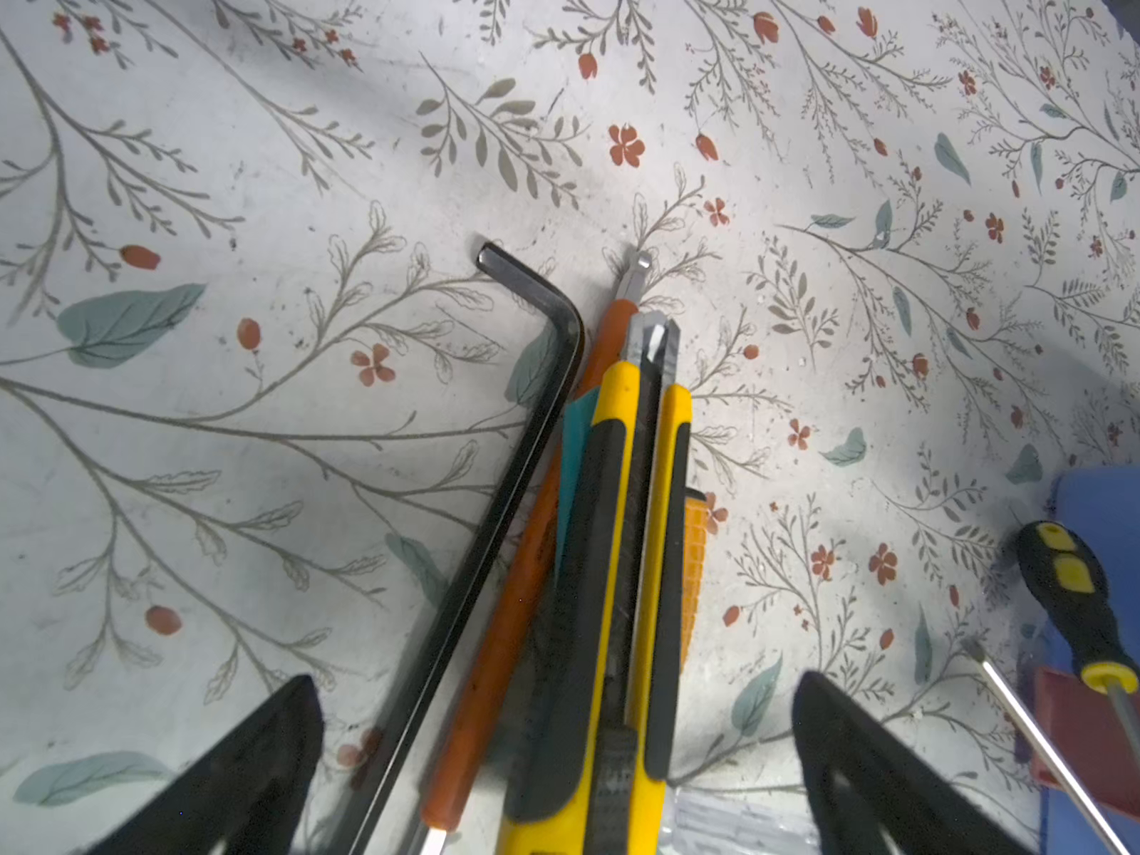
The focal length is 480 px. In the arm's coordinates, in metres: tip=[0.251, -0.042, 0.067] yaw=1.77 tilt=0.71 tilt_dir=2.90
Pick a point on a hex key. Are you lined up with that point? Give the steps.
Hex key: pixel (528, 464)
Where the gripper would land if it went straight down: (488, 639)
Error right in the picture ≈ 0.013 m
Error up in the picture ≈ 0.049 m
Picture right, in the arm's axes = (cos(yaw), sin(yaw)) = (cos(1.77), sin(1.77)) = (-0.198, 0.980)
Picture up, in the arm's axes = (-sin(yaw), cos(yaw)) = (-0.980, -0.198)
Move = error right · picture right + error up · picture up = 0.013 · (-0.198, 0.980) + 0.049 · (-0.980, -0.198) = (-0.051, 0.003) m
Target = tip + move = (0.251, -0.042) + (-0.051, 0.003) = (0.200, -0.039) m
Distance to move = √((-0.051)² + 0.003²) = 0.051 m
Lined up (within 0.02 m)? 0.051 ≥ 0.02, so no
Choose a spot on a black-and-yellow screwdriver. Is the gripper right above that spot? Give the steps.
Black-and-yellow screwdriver: pixel (1076, 591)
Where the gripper would land if it went straight down: (488, 639)
Error right in the picture ≈ 0.249 m
Error up in the picture ≈ 0.002 m
Picture right, in the arm's axes = (cos(yaw), sin(yaw)) = (cos(1.77), sin(1.77)) = (-0.198, 0.980)
Picture up, in the arm's axes = (-sin(yaw), cos(yaw)) = (-0.980, -0.198)
Move = error right · picture right + error up · picture up = 0.249 · (-0.198, 0.980) + 0.002 · (-0.980, -0.198) = (-0.051, 0.244) m
Target = tip + move = (0.251, -0.042) + (-0.051, 0.244) = (0.200, 0.202) m
Distance to move = √((-0.051)² + 0.244²) = 0.249 m
Lined up (within 0.02 m)? 0.249 ≥ 0.02, so no
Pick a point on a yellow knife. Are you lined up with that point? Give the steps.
Yellow knife: pixel (618, 555)
Where the gripper would land if it went straight down: (488, 639)
Error right in the picture ≈ 0.029 m
Error up in the picture ≈ 0.024 m
Picture right, in the arm's axes = (cos(yaw), sin(yaw)) = (cos(1.77), sin(1.77)) = (-0.198, 0.980)
Picture up, in the arm's axes = (-sin(yaw), cos(yaw)) = (-0.980, -0.198)
Move = error right · picture right + error up · picture up = 0.029 · (-0.198, 0.980) + 0.024 · (-0.980, -0.198) = (-0.029, 0.024) m
Target = tip + move = (0.251, -0.042) + (-0.029, 0.024) = (0.222, -0.018) m
Distance to move = √((-0.029)² + 0.024²) = 0.038 m
Lined up (within 0.02 m)? 0.038 ≥ 0.02, so no
